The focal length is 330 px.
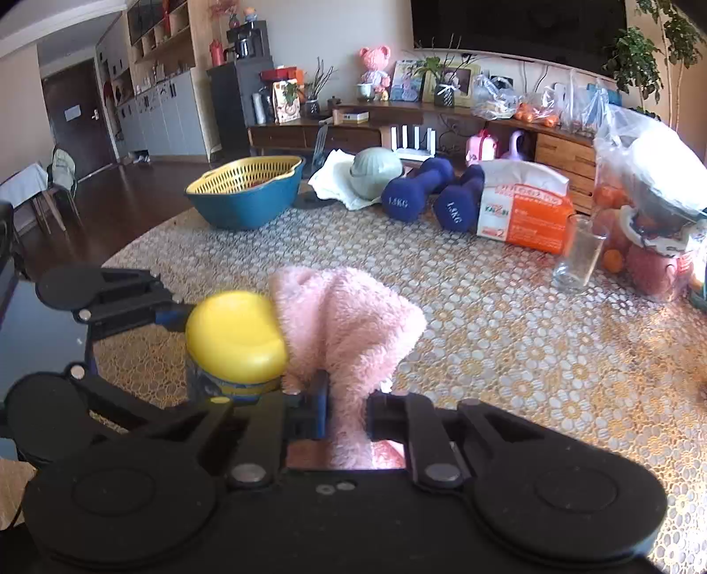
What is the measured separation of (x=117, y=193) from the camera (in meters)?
2.73

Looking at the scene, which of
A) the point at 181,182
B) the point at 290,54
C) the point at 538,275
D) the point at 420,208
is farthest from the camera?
the point at 181,182

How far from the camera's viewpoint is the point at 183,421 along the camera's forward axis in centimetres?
7.1

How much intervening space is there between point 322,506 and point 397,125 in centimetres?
198.5

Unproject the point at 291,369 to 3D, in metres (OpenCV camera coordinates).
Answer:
(-0.026, 0.032, 0.152)

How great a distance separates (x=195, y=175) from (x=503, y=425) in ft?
9.99

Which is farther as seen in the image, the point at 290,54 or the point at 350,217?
the point at 290,54

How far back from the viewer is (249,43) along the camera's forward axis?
190.5 cm

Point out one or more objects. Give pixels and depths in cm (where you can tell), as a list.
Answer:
- yellow lid [235, 337]: 15.4 cm
- patterned lace cover [507, 334]
- green lidded bowl [374, 173]: 47.5 cm
- fluffy pink cloth [350, 319]: 13.1 cm
- orange tissue pack [525, 211]: 35.9 cm
- clear glass [579, 251]

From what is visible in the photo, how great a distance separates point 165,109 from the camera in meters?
2.69

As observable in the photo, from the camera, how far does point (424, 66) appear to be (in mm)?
1499

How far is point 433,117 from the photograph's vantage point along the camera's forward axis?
1645 millimetres

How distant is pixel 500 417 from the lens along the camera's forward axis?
0.08m

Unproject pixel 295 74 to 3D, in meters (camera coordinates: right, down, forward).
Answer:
(-0.375, -1.669, 1.992)

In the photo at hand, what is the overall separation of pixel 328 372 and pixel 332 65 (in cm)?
242.1

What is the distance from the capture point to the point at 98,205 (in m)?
2.54

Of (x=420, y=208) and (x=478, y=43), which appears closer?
(x=420, y=208)

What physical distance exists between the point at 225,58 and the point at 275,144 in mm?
1028
